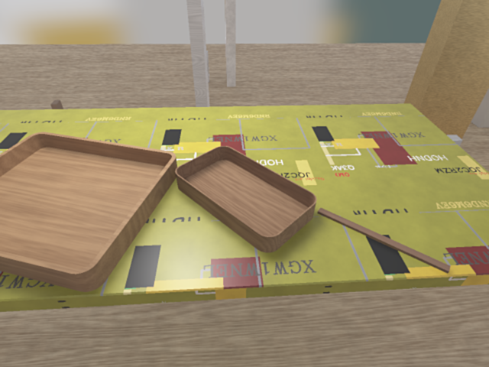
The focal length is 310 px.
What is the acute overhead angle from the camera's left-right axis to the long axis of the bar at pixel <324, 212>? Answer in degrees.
36 deg
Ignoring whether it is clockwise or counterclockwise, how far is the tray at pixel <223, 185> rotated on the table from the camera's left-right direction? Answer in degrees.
44 deg
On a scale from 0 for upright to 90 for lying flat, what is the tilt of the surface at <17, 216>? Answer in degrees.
90 deg
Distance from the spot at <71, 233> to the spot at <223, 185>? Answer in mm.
270 mm
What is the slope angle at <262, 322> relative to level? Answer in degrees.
0 deg
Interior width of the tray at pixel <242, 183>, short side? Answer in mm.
132 mm
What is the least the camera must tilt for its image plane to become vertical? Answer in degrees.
39 deg
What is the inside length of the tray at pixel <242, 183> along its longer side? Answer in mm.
241 mm
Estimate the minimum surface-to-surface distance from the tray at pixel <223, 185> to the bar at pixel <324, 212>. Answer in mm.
7 mm
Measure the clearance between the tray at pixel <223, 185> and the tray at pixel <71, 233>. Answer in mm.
12 mm
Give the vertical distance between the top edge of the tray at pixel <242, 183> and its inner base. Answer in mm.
35 mm
